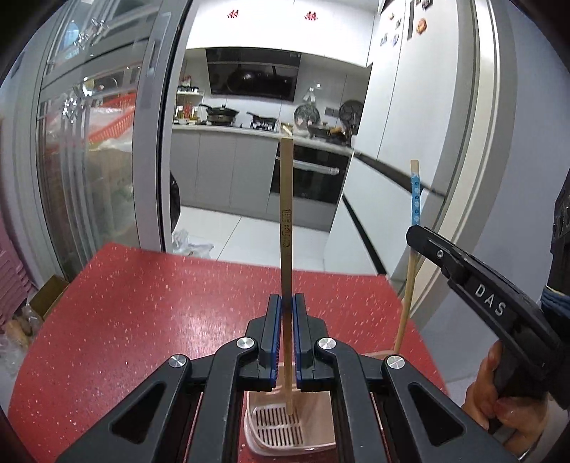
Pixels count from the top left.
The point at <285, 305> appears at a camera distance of 0.113 meters.
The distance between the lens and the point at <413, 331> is 0.415 meters.
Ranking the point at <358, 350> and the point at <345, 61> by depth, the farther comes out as the point at <345, 61>.
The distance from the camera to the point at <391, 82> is 0.697 meters.
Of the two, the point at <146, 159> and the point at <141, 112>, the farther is the point at <146, 159>.
